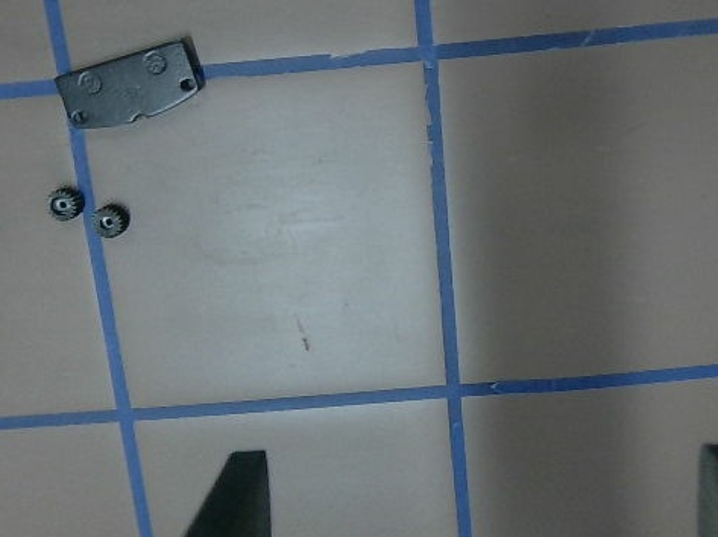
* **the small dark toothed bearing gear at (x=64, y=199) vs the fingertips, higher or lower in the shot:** Higher.
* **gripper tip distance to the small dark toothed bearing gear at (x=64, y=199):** 16.2 inches.
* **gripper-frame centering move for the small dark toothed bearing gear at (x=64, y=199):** Left: 10.2 inches / up: 1.1 inches.
